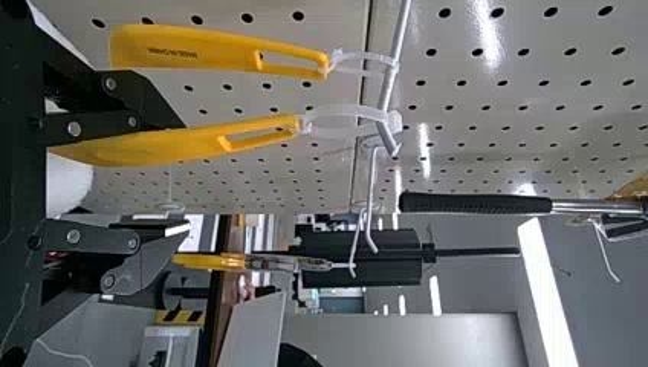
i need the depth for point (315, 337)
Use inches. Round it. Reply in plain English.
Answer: Point (315, 337) is at a depth of 96 in.
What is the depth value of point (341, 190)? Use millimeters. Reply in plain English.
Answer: Relative to the camera, point (341, 190) sits at a depth of 428 mm.
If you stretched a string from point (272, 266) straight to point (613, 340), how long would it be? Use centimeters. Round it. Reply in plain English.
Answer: Point (272, 266) and point (613, 340) are 263 cm apart.
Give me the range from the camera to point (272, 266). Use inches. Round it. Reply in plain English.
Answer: The range from the camera to point (272, 266) is 17 in.
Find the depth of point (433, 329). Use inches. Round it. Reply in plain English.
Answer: The estimated depth of point (433, 329) from the camera is 96 in.
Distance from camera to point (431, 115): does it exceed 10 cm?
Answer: yes
